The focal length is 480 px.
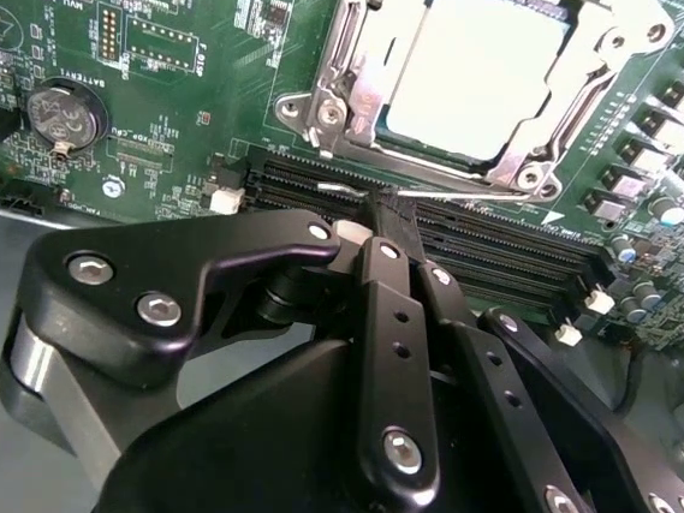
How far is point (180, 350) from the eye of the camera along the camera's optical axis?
0.234 ft

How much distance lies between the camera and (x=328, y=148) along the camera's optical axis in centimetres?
15.4

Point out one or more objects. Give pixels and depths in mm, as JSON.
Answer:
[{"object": "shut cpu cover", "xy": [446, 157], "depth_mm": 154}, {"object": "locking lever", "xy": [475, 194], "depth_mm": 165}, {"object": "polished metal collar", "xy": [24, 375], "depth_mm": 74}]

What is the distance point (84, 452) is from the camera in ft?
0.22

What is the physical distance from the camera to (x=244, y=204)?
0.17m

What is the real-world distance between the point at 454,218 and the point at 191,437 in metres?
0.13

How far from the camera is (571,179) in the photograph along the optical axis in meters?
0.16

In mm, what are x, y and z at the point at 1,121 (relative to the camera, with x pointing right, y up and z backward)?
(-106, 42, -147)

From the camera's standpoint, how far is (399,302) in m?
0.10

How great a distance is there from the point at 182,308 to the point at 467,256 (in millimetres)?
132

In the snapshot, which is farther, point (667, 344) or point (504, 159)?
point (667, 344)

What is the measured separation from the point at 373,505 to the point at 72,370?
0.152 ft

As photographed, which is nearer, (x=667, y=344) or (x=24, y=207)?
(x=24, y=207)

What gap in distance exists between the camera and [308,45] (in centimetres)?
13.7

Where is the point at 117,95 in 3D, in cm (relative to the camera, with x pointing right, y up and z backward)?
(-7.0, 5.0, -14.7)

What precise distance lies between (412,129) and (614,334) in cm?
14.4

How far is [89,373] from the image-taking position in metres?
0.07

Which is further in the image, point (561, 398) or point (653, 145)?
point (653, 145)
